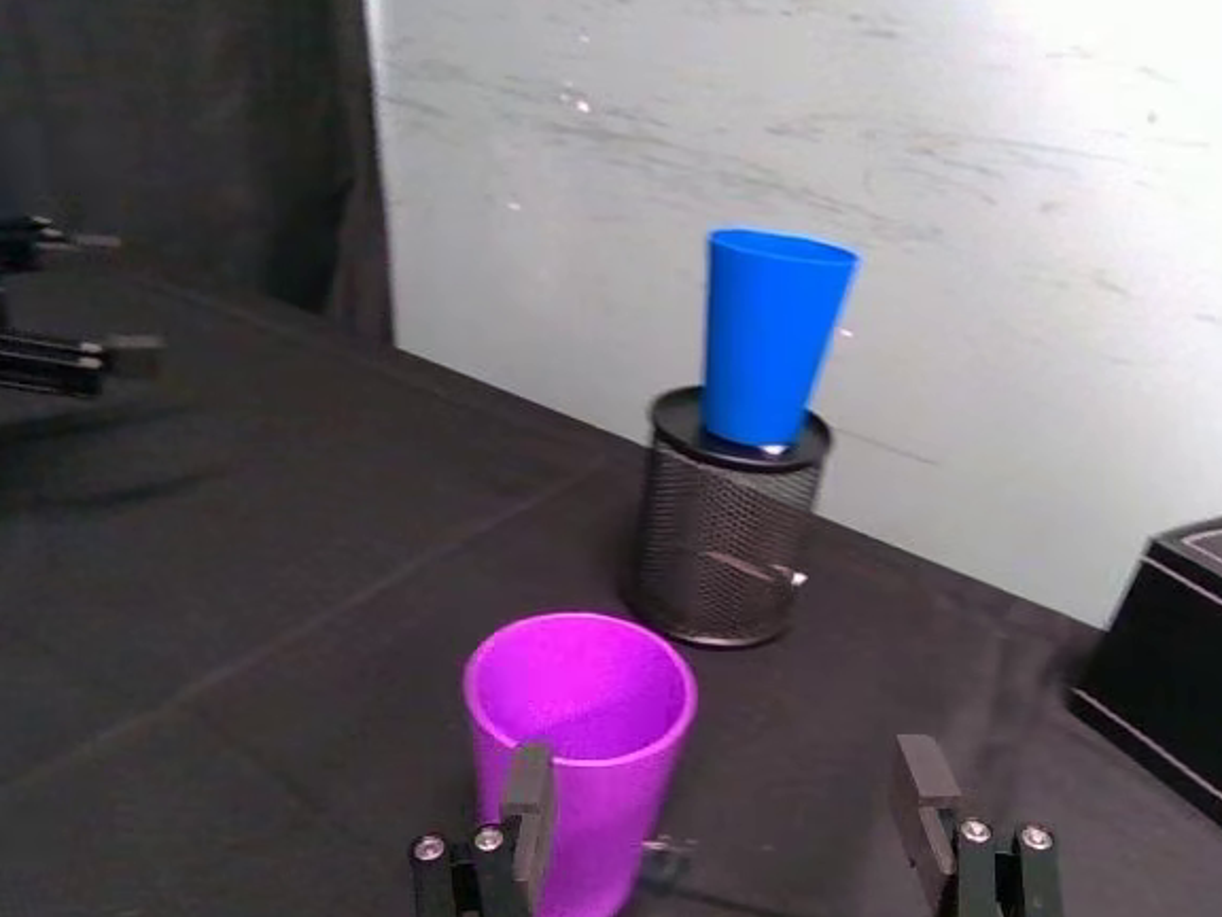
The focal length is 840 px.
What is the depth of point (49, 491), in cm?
42.4
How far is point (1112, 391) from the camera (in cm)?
64.5
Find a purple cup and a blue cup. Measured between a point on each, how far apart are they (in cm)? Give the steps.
Purple cup: pixel (590, 686), depth ~ 26.9 cm
Blue cup: pixel (779, 285), depth ~ 32.3 cm
Gap across the image ~ 15.8 cm
Depth gap = 32.3 - 26.9 = 5.4 cm
Total distance = sqrt(gap across the image**2 + depth gap**2) = sqrt(15.8**2 + 5.4**2) = 16.7 cm
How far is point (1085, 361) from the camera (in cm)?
64.8
